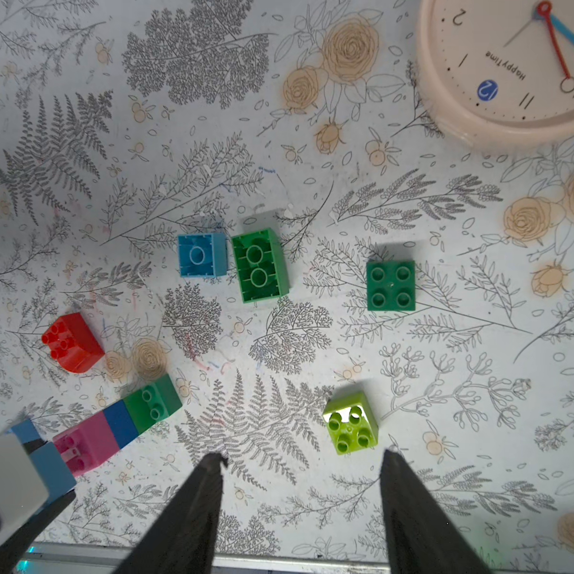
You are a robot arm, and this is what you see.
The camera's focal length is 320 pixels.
A vertical partition drawn in the image halfway between the dark green square at [390, 286] and the pink clock at [541, 65] splits the picture in two. Which part holds the pink clock at [541, 65]: left or right?

right

Which side should I shove the dark green square at [390, 286] from, left or right, so it slides out of the frame across the more distant side edge?

right

Which arrow key, right or left, moves a cursor on this image from the upturned light blue brick at [202, 254] toward the lime brick at [350, 423]?

right

On which side of the pink clock at [541, 65], right or left as the camera sees it, should a brace go so it doesn't tip when the gripper pushes it sideways?

right

